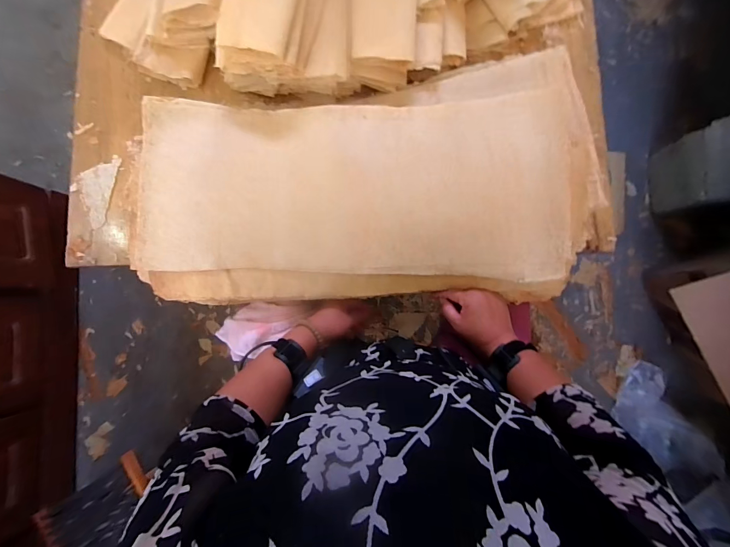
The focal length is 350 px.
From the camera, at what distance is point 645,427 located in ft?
3.260

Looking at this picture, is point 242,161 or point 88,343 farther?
point 88,343

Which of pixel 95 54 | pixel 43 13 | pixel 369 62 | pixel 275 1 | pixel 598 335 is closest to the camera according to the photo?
pixel 275 1

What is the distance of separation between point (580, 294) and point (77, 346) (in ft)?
5.289

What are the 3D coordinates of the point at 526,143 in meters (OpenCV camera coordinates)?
(0.248, -0.200, 0.536)

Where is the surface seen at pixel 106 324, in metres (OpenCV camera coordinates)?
(-0.852, 0.167, 1.156)

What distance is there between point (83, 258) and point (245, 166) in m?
0.369

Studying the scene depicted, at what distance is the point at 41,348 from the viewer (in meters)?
1.022

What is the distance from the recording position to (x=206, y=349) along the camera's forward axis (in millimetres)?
1122

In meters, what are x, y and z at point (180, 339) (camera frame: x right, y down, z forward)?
(-0.583, 0.209, 1.108)

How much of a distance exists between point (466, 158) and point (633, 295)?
90.2 centimetres

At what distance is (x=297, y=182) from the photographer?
0.562 m

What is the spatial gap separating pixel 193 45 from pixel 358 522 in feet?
2.604

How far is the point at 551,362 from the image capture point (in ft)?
3.465

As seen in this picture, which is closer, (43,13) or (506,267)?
(506,267)

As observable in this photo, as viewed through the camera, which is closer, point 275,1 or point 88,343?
point 275,1

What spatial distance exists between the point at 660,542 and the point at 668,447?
100.0 centimetres

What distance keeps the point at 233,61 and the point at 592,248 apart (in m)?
0.665

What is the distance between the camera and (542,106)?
0.530 m

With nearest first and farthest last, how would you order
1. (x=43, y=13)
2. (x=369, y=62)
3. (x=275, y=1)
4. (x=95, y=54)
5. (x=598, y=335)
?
(x=275, y=1), (x=369, y=62), (x=95, y=54), (x=598, y=335), (x=43, y=13)

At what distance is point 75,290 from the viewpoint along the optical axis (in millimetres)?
1123

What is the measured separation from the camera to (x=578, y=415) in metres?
0.426

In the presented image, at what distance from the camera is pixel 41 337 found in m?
1.025
